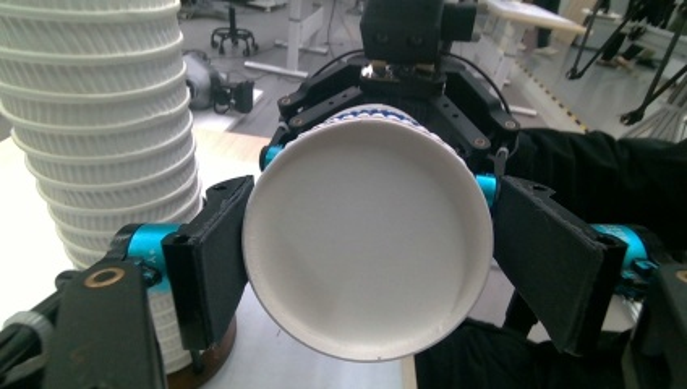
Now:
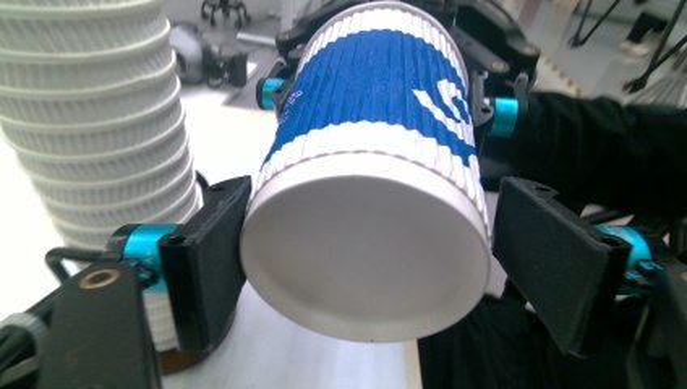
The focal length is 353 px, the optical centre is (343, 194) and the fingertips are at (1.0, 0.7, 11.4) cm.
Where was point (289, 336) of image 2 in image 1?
[289, 360]
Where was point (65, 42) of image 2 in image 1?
[94, 85]
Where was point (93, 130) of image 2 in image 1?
[111, 162]
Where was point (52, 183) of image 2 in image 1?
[69, 210]
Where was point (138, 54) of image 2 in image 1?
[157, 93]
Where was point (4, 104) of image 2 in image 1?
[33, 137]
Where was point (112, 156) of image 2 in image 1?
[127, 185]
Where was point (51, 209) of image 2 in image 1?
[64, 234]
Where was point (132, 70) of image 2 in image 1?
[150, 108]
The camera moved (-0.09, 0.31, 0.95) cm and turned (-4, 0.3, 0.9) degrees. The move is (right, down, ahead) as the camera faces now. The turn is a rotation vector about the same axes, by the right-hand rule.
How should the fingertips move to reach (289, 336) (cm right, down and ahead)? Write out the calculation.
Same point in image 1: (289, 360)
Lens distortion: small
Corrected for the turn = (289, 360) rotated by (4, -0.3, -0.9) degrees = (291, 332)
Shift in y = 332 - 336 = -4 px, too small to triangulate
Estimated depth ≈ 29.8 cm
Right of the camera = (x - centre x) * depth / focal length = (289 - 343) * 29.8 / 353 = -4.6 cm
Down from the camera = (y - centre y) * depth / focal length = (336 - 194) * 29.8 / 353 = 12.0 cm
From the fingertips = (right, down, depth) - fingertips = (-4.6, 12.0, 29.8) - (1.0, 0.7, 11.4) = (-5.6, 11.3, 18.4) cm
Between the fingers? no
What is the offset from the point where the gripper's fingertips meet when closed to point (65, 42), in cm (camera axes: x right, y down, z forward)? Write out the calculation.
Same point in image 1: (94, 85)
Lens distortion: small
Corrected for the turn = (94, 85) rotated by (4, -0.3, -0.9) degrees = (83, 61)
Shift in y = 61 - 42 = 19 px
Pixels from centre = 61 - 194 = -133 px
Depth = (focal length * move down - pixels from centre * move ahead) / shift = (353 * 0.31 - (-133) * 0.95) / 19 = (109.43 - (-126.35)) / 19 = 235.78 / 19 = 12.4 cm
Right of the camera = (x - centre x) * depth / focal length = (65 - 343) * 12.4 / 353 = -9.8 cm
Down from the camera = (y - centre y) * depth / focal length = (42 - 194) * 12.4 / 353 = -5.3 cm
From the fingertips = (right, down, depth) - fingertips = (-9.8, -5.3, 12.4) - (1.0, 0.7, 11.4) = (-10.8, -6.0, 1.0) cm
Between the fingers? no
